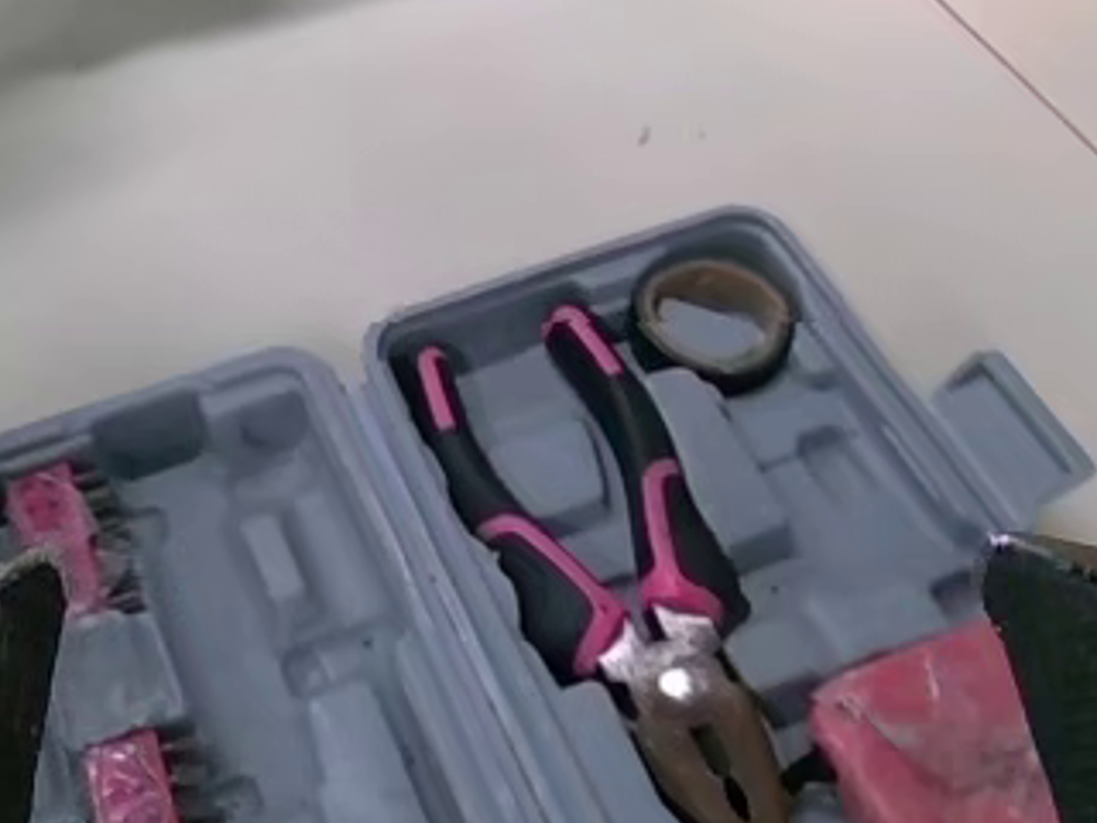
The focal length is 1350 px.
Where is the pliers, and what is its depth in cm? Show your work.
Location: (697, 718)
Edge pixels: (557, 671), (739, 576)
Span in pixels = √((739 − 557)² + (671 − 576)²) = 205 px
Actual span ≈ 4.7 cm
Depth = focal length × actual span / span in pixels = 1350 × 4.7 / 205 = 31.0 cm
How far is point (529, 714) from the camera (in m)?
0.287
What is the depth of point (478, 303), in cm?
35.7
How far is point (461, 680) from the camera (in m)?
0.291
